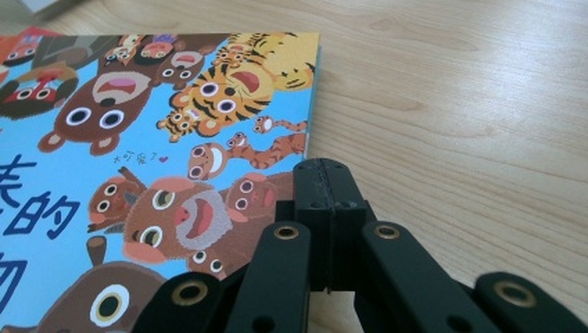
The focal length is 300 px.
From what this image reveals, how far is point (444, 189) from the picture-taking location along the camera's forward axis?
0.410ft

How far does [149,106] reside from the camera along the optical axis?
0.14m

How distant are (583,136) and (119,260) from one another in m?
0.19

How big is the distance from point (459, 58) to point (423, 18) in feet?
0.14

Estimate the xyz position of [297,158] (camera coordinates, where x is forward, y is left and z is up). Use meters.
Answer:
(0.098, -0.002, 0.003)

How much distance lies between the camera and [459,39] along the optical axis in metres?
0.18

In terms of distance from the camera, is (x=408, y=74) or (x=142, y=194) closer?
(x=142, y=194)

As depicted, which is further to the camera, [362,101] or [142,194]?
[362,101]

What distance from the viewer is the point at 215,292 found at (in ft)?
0.19

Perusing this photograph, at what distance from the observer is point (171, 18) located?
222 millimetres

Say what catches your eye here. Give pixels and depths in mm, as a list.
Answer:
- cover (153, 139): 128 mm

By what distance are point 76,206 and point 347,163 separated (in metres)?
0.11

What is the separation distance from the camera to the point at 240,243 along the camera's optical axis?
8.5 cm

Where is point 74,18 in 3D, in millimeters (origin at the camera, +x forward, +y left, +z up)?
(236, 172, 117)

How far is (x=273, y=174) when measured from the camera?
0.10m

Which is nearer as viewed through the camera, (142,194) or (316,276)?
(316,276)

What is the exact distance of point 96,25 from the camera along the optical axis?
226mm

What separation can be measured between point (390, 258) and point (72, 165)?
12.9cm
